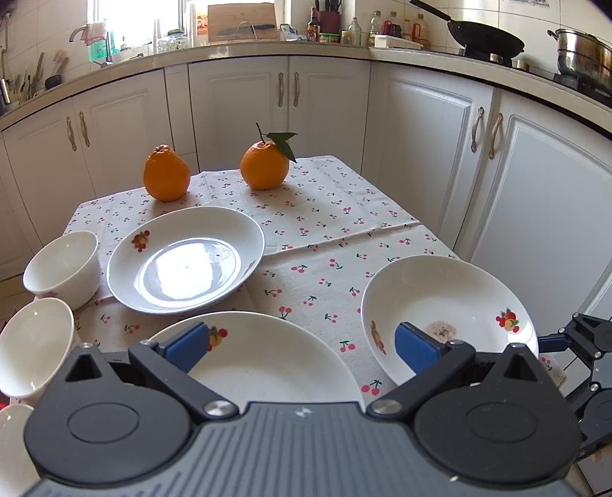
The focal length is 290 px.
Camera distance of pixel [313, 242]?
36.2 cm

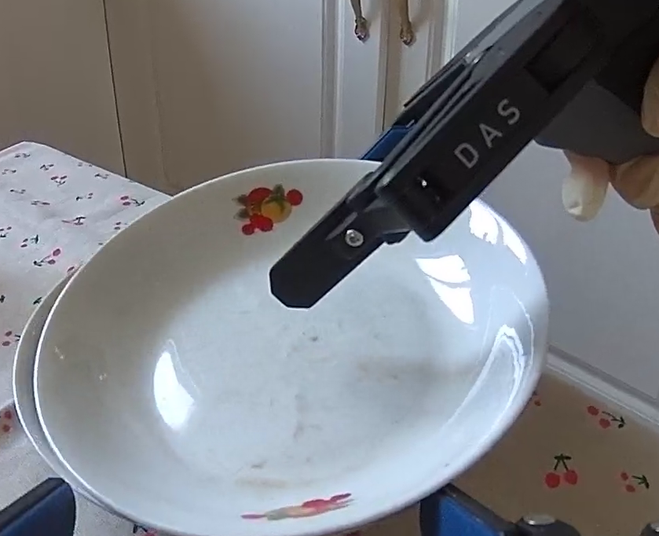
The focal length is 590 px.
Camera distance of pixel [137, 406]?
17.4 cm

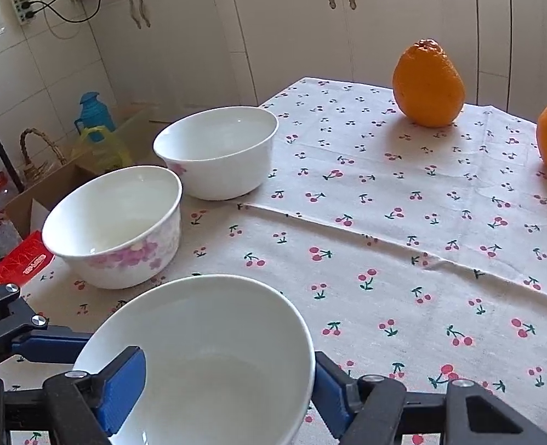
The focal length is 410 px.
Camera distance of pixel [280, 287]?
27.4 cm

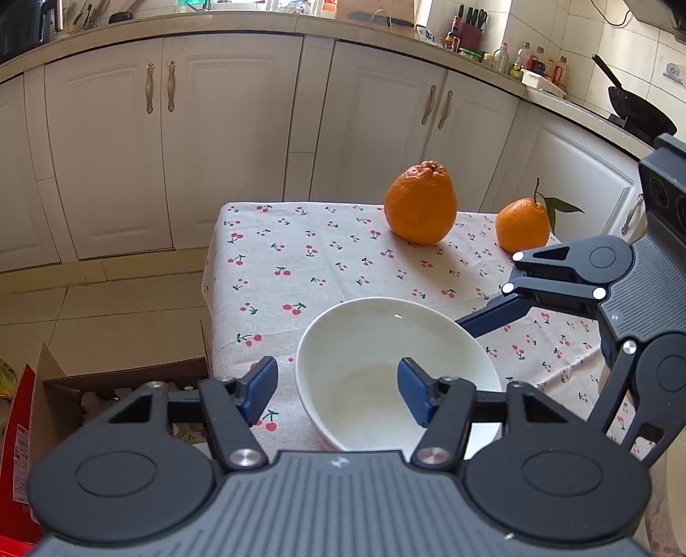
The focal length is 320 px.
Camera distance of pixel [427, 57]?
73.8 cm

